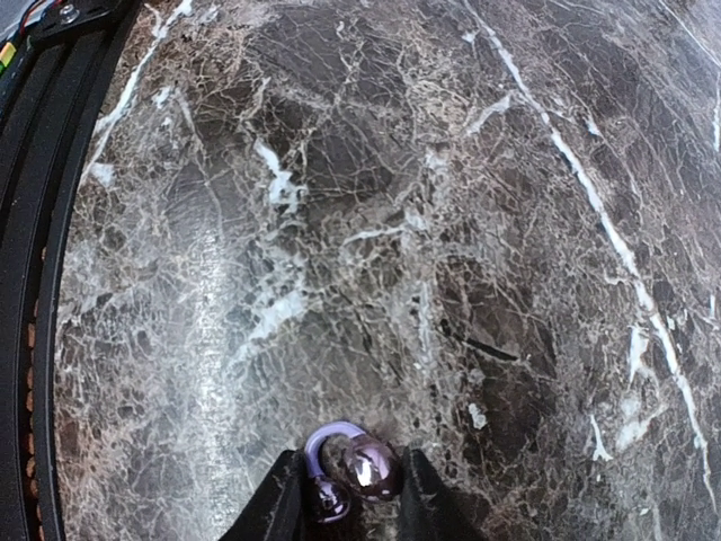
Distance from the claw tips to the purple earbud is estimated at 0.6 centimeters.
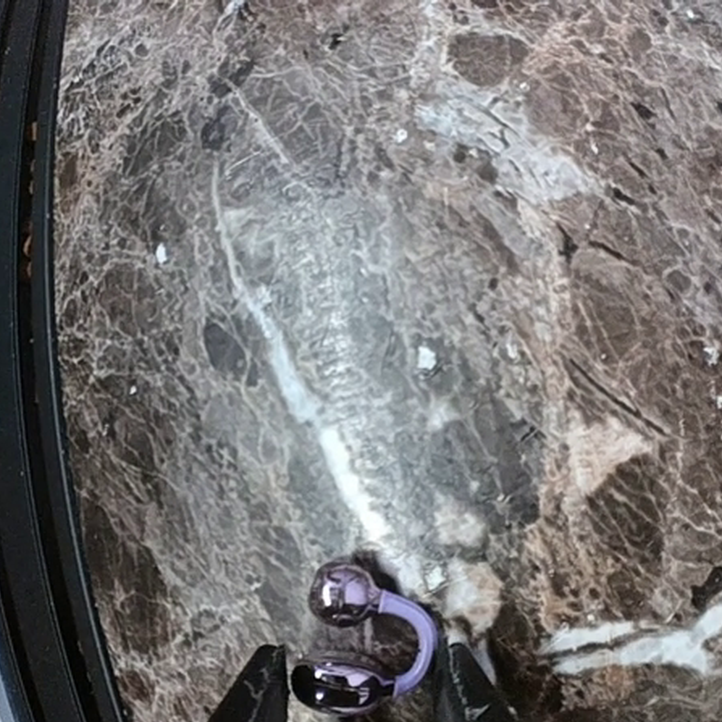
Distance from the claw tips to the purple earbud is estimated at 0.8 centimeters.
